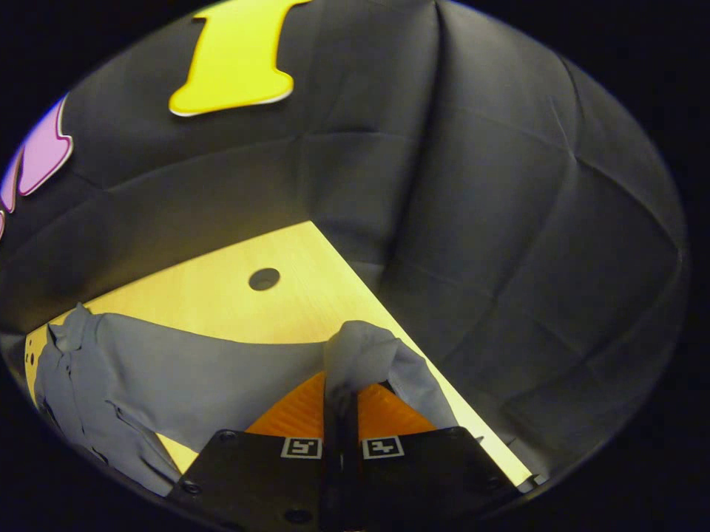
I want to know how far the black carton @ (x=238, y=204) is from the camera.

I can't see the black carton here.

At which pixel can you see the black cloth wall, and how far away, in cm?

(x=525, y=258), 41.5cm

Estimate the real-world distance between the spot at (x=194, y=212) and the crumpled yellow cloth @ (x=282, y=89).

I don't see any crumpled yellow cloth in this image.

